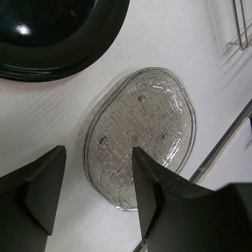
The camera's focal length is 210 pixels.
- the spot at column 50, row 205 depth value: 0.111 m
- the spot at column 92, row 225 or the spot at column 227, row 66 farther away: The spot at column 227, row 66
- the spot at column 100, row 104 camera range: 0.196 m
